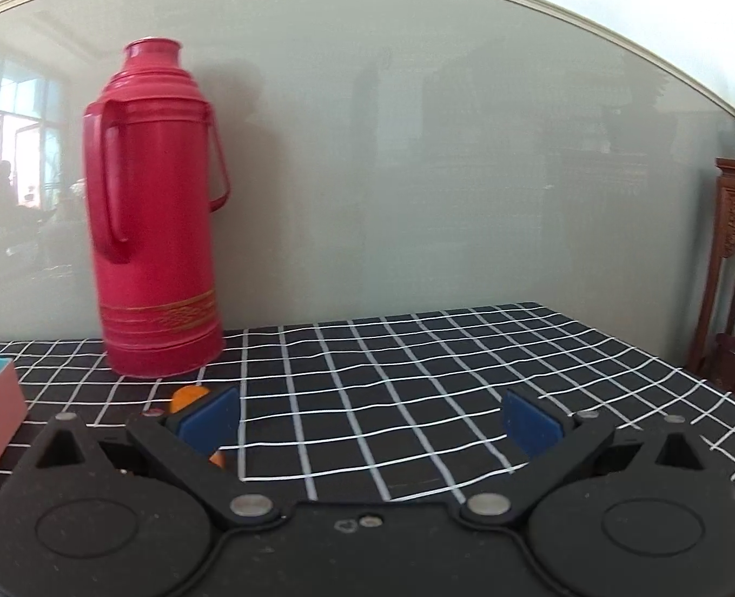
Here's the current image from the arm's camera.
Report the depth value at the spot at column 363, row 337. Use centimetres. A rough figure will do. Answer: 50 centimetres.
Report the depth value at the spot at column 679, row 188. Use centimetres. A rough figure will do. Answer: 73 centimetres.
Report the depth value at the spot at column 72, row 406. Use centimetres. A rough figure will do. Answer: 30 centimetres.
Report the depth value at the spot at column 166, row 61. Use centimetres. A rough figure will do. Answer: 33 centimetres.
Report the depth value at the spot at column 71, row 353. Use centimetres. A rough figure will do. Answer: 41 centimetres.
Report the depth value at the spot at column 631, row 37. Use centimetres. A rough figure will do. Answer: 61 centimetres.
